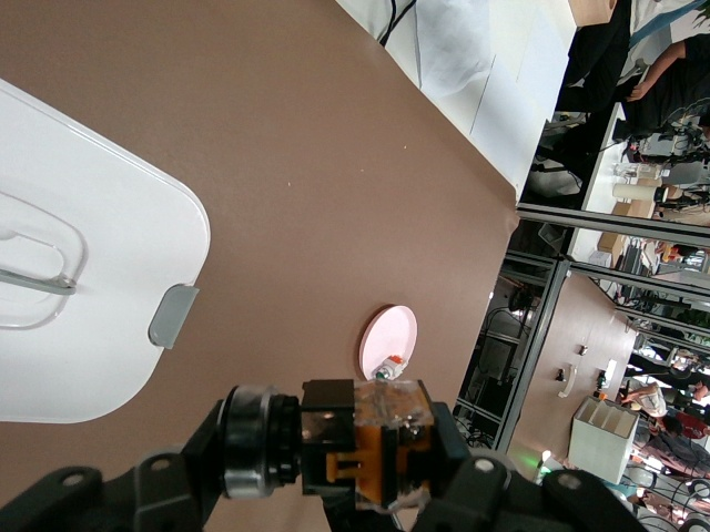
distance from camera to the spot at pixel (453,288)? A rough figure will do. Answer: Somewhere near 111 centimeters.
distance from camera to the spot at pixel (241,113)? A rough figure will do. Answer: Somewhere near 58 centimeters.
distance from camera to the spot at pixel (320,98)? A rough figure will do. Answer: Somewhere near 67 centimeters.
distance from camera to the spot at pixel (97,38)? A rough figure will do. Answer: Somewhere near 44 centimeters.
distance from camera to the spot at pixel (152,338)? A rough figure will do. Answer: Somewhere near 41 centimeters.
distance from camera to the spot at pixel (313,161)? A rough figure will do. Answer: Somewhere near 69 centimeters.
